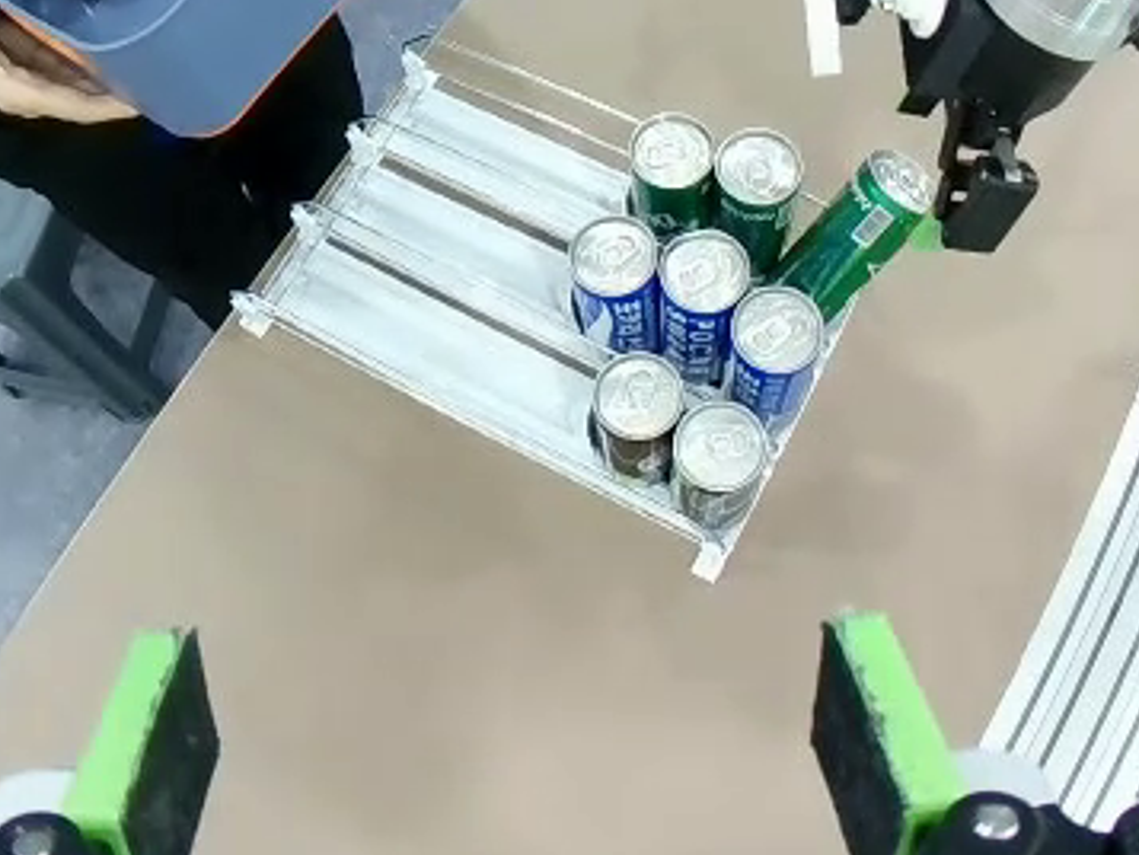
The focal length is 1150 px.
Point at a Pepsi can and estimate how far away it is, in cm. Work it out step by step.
Position in the image: (614, 260)
Edges: (574, 288), (656, 283)
Size in the image = √((656 - 574)² + (288 - 283)²) = 82 px
True size ≈ 4.7 cm
Depth = focal length × true size / size in the image = 1150 × 4.7 / 82 = 65.9 cm
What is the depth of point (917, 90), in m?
0.516
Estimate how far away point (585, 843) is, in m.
0.654
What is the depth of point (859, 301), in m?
0.770
